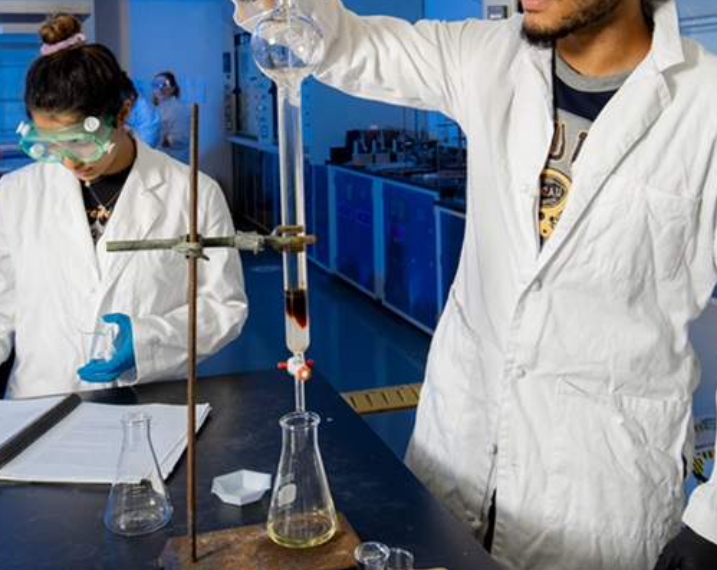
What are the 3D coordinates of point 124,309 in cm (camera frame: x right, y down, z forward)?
(-49, 5, 206)

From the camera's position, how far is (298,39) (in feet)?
3.91

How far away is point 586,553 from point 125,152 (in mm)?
1313

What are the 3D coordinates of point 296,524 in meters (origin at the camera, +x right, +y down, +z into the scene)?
(-0.08, 0.30, 1.21)

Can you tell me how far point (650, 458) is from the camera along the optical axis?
4.84ft

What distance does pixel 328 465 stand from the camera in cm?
152

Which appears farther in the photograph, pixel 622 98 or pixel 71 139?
pixel 71 139

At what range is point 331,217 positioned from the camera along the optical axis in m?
7.05

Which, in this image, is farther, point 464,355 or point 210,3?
point 210,3

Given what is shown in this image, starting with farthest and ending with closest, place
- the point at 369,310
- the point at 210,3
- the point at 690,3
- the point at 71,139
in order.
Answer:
the point at 210,3, the point at 369,310, the point at 690,3, the point at 71,139

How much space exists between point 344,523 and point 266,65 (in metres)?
0.60

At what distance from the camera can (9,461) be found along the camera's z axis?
1559mm

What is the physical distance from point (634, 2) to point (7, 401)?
4.40 ft

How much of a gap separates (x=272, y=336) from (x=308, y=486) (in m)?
4.26

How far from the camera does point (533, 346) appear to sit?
152 centimetres

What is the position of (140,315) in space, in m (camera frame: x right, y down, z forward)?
(-0.46, 0.06, 2.05)

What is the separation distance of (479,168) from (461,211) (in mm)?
2993

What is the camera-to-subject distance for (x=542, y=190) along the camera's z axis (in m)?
1.56

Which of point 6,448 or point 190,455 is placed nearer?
point 190,455

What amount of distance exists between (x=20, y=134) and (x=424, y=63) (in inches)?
30.1

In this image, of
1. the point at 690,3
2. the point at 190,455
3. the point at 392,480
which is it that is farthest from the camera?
the point at 690,3

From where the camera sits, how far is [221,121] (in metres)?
10.9

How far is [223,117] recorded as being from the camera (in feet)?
35.8
